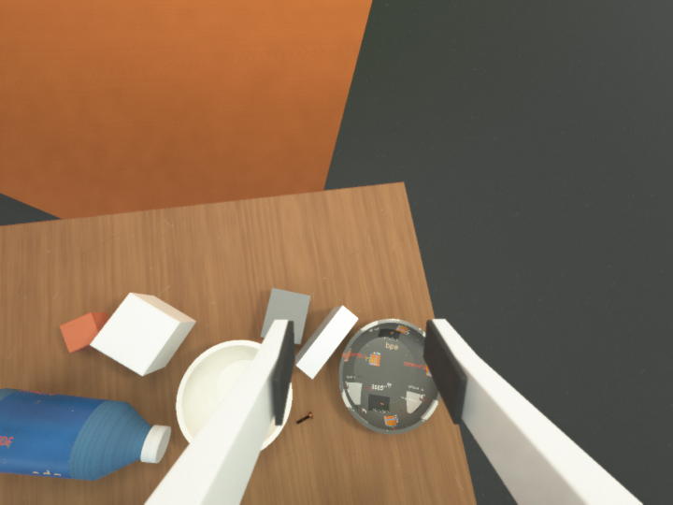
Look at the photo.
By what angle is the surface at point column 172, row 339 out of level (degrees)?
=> 89°
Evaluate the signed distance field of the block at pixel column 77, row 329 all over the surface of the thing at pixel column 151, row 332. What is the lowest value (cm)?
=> 0.6 cm
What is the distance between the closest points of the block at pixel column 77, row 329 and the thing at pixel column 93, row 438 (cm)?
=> 3.7 cm
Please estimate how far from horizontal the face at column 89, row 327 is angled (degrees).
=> 1°
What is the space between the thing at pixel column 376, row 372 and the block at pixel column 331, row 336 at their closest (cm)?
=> 1.3 cm
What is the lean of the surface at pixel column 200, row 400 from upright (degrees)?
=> 29°
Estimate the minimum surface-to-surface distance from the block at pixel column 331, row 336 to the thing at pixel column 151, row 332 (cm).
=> 11.9 cm
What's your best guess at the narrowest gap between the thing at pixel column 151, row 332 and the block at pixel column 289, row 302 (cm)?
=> 7.6 cm
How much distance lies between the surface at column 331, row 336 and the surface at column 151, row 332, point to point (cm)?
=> 17.0 cm
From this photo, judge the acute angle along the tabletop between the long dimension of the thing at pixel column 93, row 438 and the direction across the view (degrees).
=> 9°
